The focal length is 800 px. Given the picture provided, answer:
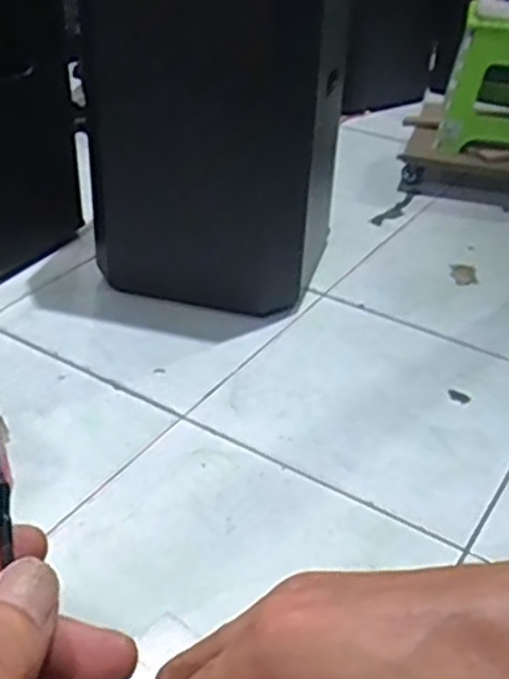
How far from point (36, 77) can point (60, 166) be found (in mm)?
153

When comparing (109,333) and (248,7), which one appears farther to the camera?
(109,333)

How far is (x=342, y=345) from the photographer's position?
1.22 m

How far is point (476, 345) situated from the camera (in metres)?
1.22

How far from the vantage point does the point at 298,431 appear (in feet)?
3.43

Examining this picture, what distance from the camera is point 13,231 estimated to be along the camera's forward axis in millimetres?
1294

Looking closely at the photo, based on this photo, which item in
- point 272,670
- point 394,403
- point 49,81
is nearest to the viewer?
point 272,670

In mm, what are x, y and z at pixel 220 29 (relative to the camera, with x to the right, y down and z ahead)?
(-44, -402, 1034)

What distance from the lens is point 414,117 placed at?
5.571ft

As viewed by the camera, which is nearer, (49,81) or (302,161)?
(302,161)

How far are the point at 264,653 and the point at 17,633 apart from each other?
0.248ft

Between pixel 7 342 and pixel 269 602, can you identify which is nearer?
pixel 269 602

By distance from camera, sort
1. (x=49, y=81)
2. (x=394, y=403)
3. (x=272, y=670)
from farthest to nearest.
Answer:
(x=49, y=81)
(x=394, y=403)
(x=272, y=670)

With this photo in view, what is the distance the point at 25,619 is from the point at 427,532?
82.0 cm

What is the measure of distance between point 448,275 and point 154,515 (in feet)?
2.35

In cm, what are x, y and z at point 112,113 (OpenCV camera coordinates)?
(-20.1, -31.9, 112.2)

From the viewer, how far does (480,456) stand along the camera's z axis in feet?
3.31

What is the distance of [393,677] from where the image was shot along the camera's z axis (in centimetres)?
19.9

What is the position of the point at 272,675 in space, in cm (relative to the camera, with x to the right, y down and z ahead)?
(0.5, 8.6, 20.5)

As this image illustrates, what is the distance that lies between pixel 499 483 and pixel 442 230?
0.66m

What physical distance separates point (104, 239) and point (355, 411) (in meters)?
0.48

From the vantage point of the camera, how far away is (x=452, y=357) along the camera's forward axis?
119.4 centimetres

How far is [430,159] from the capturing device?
5.454 ft
